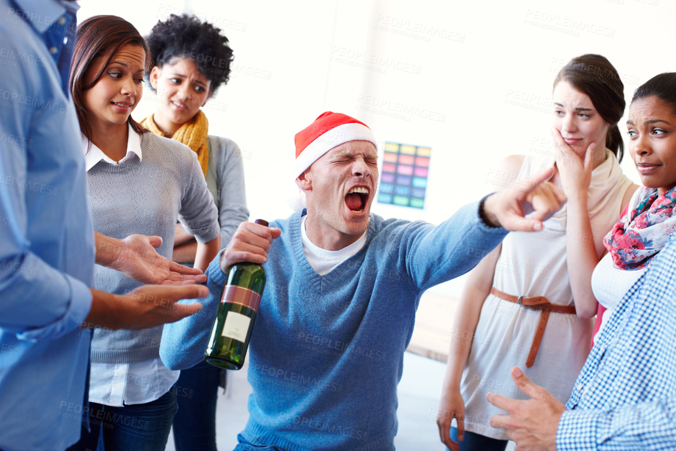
Query: Give me the range from the camera to the yellow knit scarf at [189, 135]. In feet, please.
Result: Roughly 6.4 feet.
Query: Going by depth from the camera, is the point at [166, 74] the nearer one relative to the red santa hat at [327, 137]?
Result: No.
Query: Estimate how far the green wine bottle at [237, 314] lies from the red santa hat at [327, 137] in the physical scene. In feet, please.
Result: Roughly 1.7 feet.
Query: Taking 10 feet as the threshold, is the cream sleeveless top at [545, 281] beyond it from the camera?
Result: No.
Query: Need depth of the grey sweater at [146, 214] from the camera. In feet, please.
Result: Roughly 5.0 feet.
